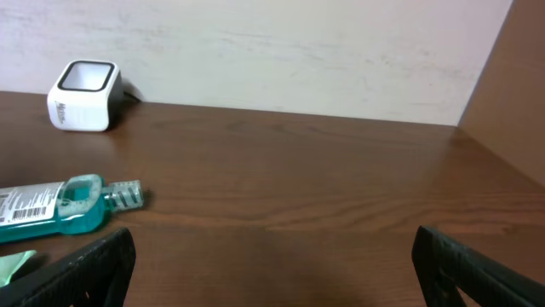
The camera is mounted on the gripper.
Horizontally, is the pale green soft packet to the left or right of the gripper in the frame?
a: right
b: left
b
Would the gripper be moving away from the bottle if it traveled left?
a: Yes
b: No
b
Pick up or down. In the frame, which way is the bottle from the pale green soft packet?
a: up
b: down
a
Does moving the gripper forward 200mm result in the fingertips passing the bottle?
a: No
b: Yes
b
